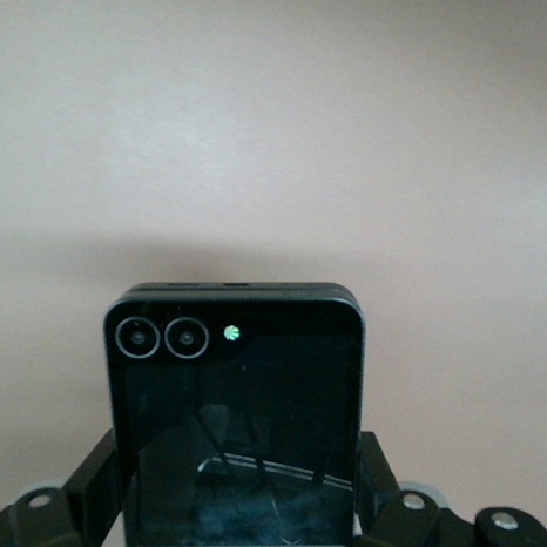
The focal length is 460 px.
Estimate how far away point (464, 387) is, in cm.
39.9
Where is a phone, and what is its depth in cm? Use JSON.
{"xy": [236, 378], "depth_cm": 12.4}
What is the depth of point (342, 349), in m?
0.123
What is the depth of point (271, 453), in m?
0.129
